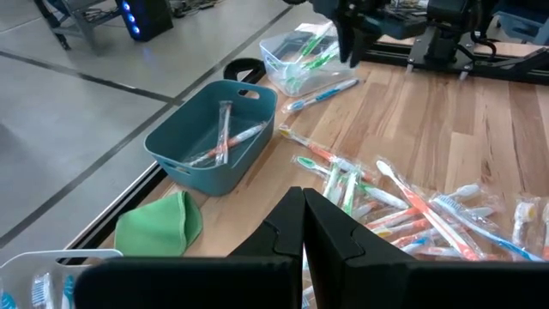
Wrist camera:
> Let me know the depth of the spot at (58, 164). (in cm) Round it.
180cm
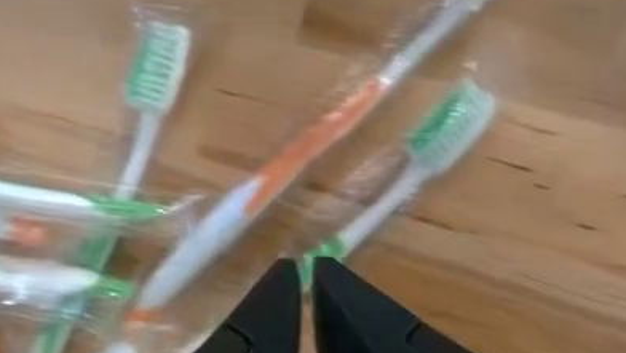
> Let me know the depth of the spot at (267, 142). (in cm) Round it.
17cm
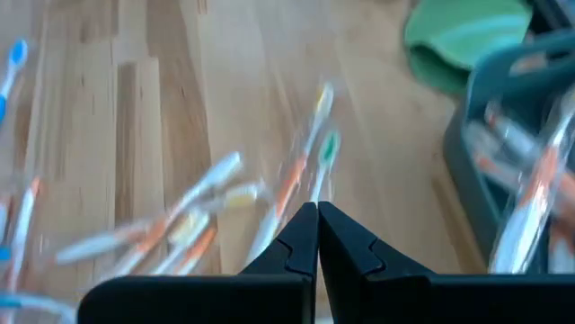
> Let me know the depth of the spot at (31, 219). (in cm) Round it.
25cm
